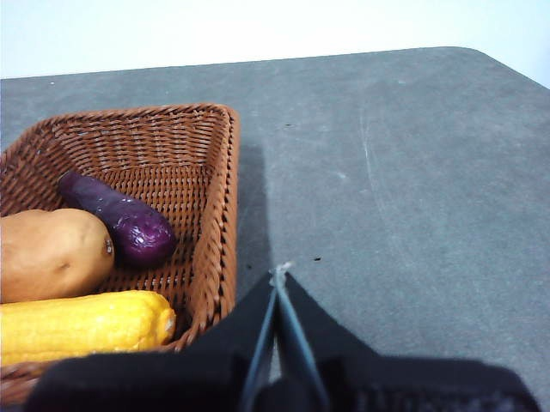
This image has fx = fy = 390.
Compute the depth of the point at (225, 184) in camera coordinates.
273mm
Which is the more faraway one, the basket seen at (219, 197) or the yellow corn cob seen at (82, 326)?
The basket
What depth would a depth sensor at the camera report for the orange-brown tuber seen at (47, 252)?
218mm
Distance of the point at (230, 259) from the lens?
213mm
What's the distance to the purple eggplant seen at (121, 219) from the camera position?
258mm
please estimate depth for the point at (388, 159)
410mm
